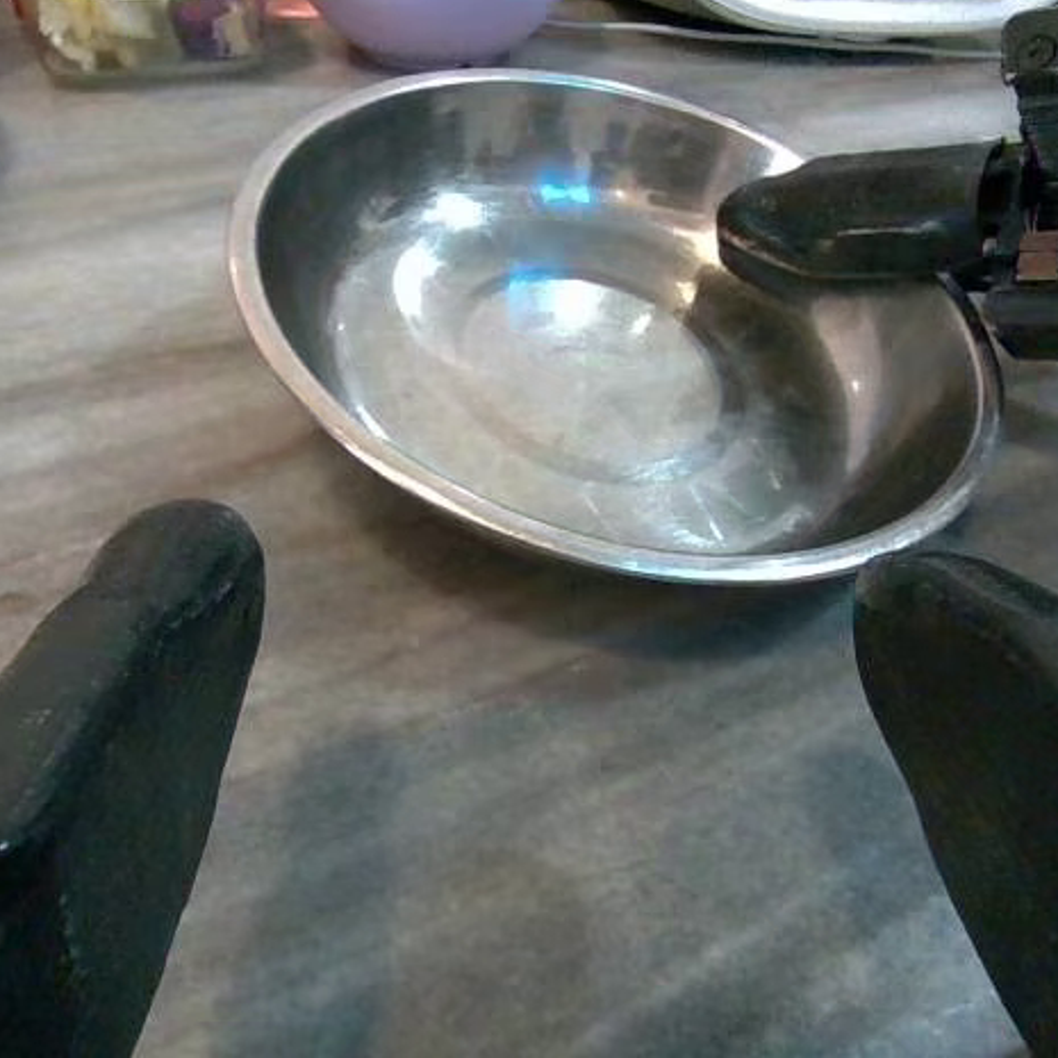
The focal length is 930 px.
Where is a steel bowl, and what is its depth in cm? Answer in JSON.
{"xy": [483, 283], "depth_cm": 23.7}
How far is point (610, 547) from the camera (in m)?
0.14
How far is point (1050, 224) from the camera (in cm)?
19.6
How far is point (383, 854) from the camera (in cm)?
12.8
